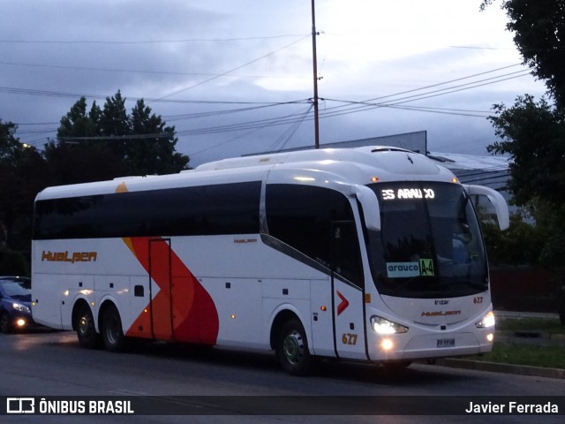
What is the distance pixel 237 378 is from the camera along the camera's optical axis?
16188mm

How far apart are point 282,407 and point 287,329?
3.97 m

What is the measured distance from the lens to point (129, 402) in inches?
518

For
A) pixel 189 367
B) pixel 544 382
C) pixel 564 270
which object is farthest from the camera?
pixel 564 270

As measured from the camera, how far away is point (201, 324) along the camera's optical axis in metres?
18.5

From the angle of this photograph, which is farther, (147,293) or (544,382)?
(147,293)

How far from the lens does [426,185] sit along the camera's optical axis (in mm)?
15711

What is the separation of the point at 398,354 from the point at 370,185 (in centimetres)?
281

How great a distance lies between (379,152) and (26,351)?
33.5ft

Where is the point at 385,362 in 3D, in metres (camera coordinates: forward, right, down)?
(15.16, 1.69, 2.47)

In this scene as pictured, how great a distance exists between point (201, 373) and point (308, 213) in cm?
365

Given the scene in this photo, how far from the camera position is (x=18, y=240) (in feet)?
167

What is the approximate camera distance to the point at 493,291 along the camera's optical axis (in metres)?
35.5

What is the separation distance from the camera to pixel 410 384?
49.4 feet

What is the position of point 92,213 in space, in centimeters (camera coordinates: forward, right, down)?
(2169, -446, 3)

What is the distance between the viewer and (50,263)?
23.2m

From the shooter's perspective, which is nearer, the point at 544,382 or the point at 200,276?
the point at 544,382

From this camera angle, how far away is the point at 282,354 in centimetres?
1653

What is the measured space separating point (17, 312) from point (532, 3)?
1674 centimetres

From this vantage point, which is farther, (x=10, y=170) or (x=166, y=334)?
(x=10, y=170)

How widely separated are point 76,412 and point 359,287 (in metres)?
4.95

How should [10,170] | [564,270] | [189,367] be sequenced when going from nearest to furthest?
[189,367], [564,270], [10,170]

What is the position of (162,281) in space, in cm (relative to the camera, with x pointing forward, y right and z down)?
(1958, -253, 147)
